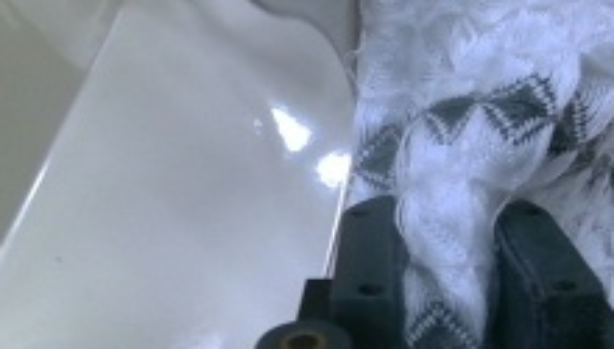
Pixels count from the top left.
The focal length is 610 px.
Query: Looking at this photo, what's the depth of the patterned sock at pixel column 523, row 87 (cm)? Answer in JSON.
Result: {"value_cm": 8.5}
Query: I'd like the distance from the camera to point column 129, row 37. Use cm. Answer in JSON.
Result: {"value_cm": 19.5}
Query: Please determine how far apart point column 487, row 29 and the patterned sock at pixel column 523, row 87 are. Use cm. Answer in JSON.
Result: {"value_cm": 1.2}
